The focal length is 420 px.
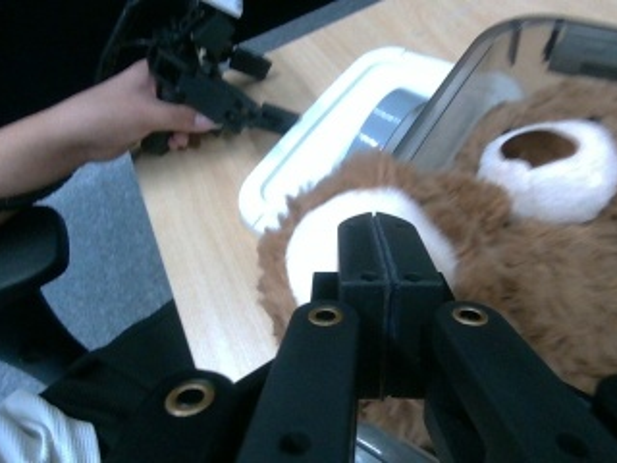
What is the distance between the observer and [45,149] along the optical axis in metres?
0.34

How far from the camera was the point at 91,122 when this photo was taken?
13.53 inches

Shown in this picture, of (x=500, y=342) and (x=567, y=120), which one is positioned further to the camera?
(x=567, y=120)

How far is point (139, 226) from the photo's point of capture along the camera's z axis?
1.18 m

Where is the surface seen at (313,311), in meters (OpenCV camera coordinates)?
(0.001, 0.014, 0.075)

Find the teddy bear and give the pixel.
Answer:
(540,232)

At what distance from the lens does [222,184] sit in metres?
0.38

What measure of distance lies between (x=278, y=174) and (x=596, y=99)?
0.790ft

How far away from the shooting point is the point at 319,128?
1.293ft

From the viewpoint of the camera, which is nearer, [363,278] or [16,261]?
[363,278]

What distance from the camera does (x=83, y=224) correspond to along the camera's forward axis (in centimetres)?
122.9

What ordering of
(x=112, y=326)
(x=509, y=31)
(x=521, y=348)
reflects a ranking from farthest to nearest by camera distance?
(x=112, y=326), (x=509, y=31), (x=521, y=348)

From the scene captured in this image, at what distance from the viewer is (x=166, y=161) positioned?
412mm

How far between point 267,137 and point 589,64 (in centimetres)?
26.5

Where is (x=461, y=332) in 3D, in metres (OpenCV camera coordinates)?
(0.025, 0.017, 0.068)

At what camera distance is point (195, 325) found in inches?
12.21

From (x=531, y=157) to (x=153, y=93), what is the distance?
29.8 cm

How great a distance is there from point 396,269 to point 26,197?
0.38 metres
